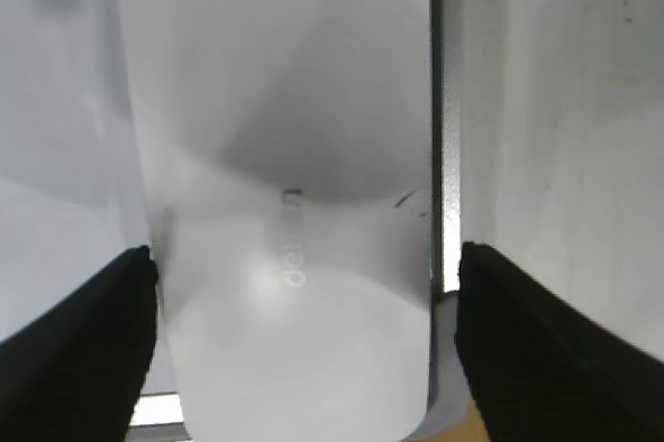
> Check the distance from my fingertips to the eraser at (280, 174). Give it in cm.
2.6 centimetres
